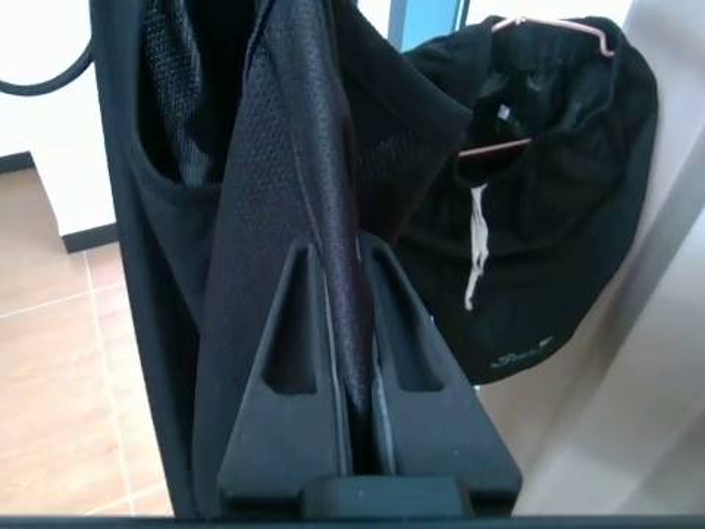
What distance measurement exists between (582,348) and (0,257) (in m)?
1.74

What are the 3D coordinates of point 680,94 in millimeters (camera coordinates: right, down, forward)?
(352, -184, 550)

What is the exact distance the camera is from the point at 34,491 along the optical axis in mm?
1006

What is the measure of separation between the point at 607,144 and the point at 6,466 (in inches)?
53.28

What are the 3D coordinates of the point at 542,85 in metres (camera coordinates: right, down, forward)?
(0.196, -0.187, 0.518)

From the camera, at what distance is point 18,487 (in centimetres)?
100.6

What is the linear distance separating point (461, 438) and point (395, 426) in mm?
11

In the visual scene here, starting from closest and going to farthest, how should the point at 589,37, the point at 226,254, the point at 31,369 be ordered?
1. the point at 226,254
2. the point at 589,37
3. the point at 31,369

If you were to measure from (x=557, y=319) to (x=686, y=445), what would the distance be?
26.8 cm

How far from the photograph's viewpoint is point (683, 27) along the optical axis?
0.52 meters

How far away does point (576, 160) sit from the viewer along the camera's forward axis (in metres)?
0.54

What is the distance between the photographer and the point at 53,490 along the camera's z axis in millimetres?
1014

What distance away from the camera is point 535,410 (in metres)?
1.00

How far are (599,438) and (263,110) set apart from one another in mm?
947

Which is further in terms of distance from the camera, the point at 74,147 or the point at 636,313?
the point at 74,147

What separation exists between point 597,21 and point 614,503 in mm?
821

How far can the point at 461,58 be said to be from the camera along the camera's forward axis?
0.41m

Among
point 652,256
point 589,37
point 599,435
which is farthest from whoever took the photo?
point 599,435

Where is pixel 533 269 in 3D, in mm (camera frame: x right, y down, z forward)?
(219, 6, 609)

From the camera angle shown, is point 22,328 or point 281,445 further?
point 22,328

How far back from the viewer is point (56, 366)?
4.069 ft

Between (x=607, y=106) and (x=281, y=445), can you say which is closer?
(x=281, y=445)

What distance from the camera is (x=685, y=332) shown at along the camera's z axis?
26.09 inches
